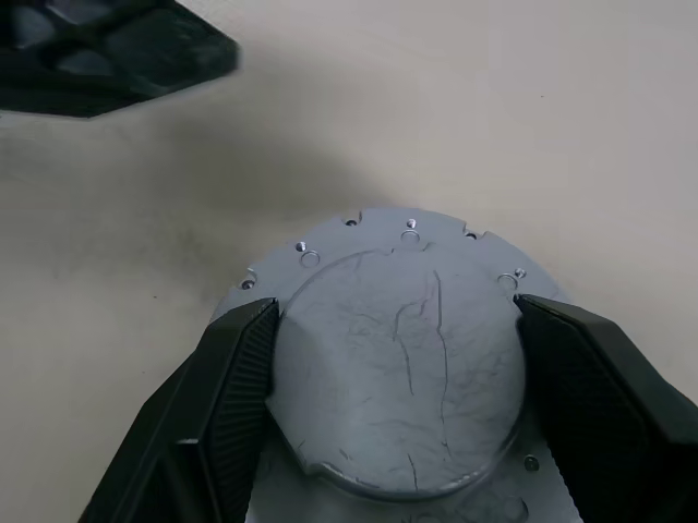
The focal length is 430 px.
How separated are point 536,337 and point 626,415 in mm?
27

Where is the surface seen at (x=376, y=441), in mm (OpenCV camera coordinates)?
(6, 33, 79)

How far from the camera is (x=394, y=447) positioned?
7.8 cm

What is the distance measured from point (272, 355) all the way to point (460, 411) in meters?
0.039

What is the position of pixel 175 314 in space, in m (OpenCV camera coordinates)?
(-0.053, 0.016, 0.135)

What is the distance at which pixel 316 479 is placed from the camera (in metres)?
0.079

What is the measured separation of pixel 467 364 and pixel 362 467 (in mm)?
29

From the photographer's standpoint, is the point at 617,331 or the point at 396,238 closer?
the point at 617,331

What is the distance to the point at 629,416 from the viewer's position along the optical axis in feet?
0.197

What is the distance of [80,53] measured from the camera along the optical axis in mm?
84

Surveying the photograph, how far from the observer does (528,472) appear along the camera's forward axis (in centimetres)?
8.0

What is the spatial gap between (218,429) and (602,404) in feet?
0.190

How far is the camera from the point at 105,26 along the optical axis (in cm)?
7.9

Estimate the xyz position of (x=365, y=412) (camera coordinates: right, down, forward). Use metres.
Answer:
(0.004, 0.029, 0.082)

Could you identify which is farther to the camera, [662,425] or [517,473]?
[517,473]

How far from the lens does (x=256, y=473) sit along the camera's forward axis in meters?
0.080

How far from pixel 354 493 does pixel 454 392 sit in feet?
0.085

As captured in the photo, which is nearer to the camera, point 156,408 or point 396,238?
point 156,408

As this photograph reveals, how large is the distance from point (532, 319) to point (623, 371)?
0.082 feet

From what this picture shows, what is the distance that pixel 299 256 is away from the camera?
108mm

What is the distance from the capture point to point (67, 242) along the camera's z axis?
5.84 inches
